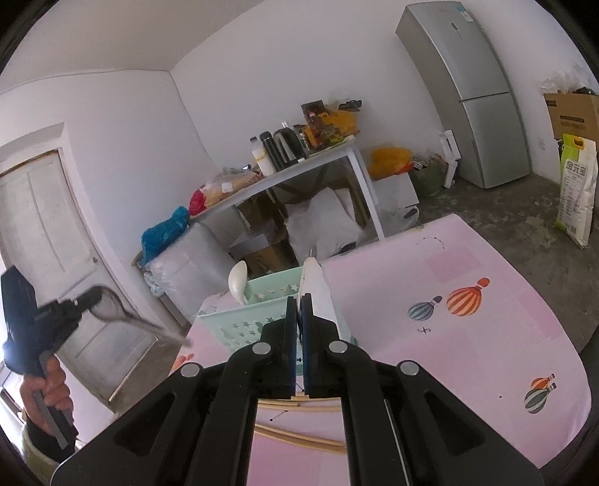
depth of the green basket @ x=258, y=310
Use centimeters. Number only.
25.0
Can you tell how far the white spoon @ x=237, y=280 is from the camera? Use centimeters. Number only.
32.3
The spot at pixel x=410, y=214 — depth? Use centimeters. Number only.
115.2
Say which is nearer to the lens: the pink table @ x=467, y=354 or the spot at pixel x=104, y=186.
pink table @ x=467, y=354
What's the camera depth reading for the spot at pixel x=337, y=120? Use centimeters. Number only.
151.0
Find the depth of the spot at pixel x=294, y=73. Use centimeters. Number only.
175.4
Would you say the spot at pixel x=171, y=183 sits under 400 centimeters away from the camera?
Yep
